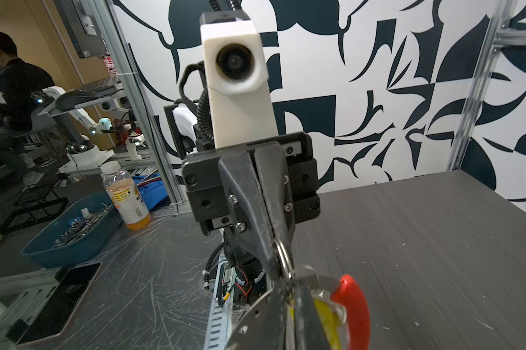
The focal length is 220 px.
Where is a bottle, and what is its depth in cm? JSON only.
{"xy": [119, 184], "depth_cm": 59.5}
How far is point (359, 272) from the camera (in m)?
0.490
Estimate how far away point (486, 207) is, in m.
0.629
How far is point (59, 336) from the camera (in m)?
0.420
